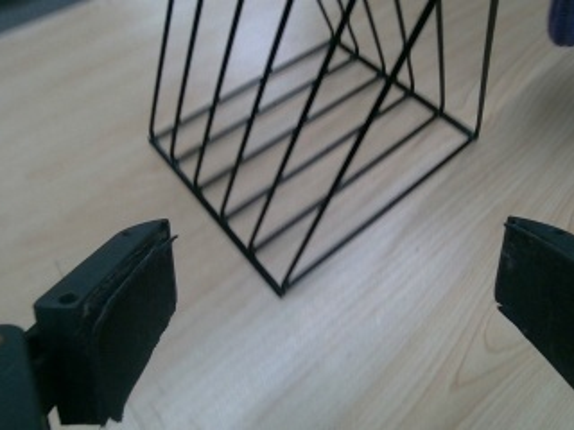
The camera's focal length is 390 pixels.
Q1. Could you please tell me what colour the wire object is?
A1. The wire object is black.

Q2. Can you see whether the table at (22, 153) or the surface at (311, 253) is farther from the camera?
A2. table at (22, 153)

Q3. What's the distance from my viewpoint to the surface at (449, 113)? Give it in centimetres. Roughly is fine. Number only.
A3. 30

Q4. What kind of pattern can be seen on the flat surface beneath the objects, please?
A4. Wood grain

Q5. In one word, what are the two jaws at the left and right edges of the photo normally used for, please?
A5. Gripping

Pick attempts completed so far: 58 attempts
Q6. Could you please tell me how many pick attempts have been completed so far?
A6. 58 attempts

